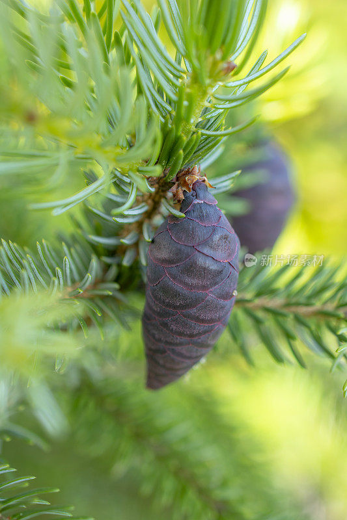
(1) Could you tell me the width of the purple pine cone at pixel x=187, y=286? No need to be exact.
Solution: about 2 centimeters
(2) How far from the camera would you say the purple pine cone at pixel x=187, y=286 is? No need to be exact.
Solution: about 12 centimeters
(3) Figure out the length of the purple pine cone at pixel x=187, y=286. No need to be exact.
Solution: about 4 centimeters
